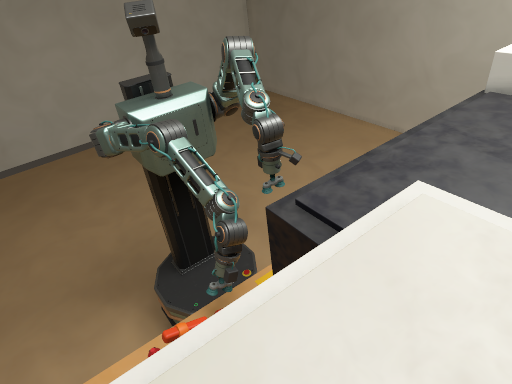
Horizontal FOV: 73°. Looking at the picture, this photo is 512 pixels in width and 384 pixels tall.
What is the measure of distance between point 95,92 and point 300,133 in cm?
241.3

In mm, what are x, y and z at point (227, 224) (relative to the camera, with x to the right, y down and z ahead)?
(-72, 82, 867)

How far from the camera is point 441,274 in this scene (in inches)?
13.03

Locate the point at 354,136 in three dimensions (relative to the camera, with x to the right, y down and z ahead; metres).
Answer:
(1.018, -0.573, 3.559)

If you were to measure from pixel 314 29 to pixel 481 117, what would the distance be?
11.731ft

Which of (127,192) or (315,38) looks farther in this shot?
(315,38)

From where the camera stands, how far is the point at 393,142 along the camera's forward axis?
0.707 metres

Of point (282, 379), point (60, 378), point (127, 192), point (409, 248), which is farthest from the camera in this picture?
point (127, 192)

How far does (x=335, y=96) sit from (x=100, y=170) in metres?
2.730

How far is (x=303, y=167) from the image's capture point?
315.4 cm

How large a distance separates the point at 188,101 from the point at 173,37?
11.339 ft

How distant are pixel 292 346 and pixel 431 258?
171mm

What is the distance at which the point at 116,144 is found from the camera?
1110 mm

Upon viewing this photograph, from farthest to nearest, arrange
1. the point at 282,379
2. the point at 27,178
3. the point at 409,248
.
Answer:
the point at 27,178, the point at 409,248, the point at 282,379

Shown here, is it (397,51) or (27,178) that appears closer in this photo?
(397,51)

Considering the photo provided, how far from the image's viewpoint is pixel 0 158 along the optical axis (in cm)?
369.9

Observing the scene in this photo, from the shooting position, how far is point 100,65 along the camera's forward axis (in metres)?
3.911

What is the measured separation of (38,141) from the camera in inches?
151.49

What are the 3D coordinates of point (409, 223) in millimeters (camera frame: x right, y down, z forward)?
(176, 36, 395)

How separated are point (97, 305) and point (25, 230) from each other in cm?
122.2

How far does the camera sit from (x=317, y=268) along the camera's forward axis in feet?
1.160

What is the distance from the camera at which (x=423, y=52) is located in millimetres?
3005

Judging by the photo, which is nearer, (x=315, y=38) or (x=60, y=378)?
(x=60, y=378)
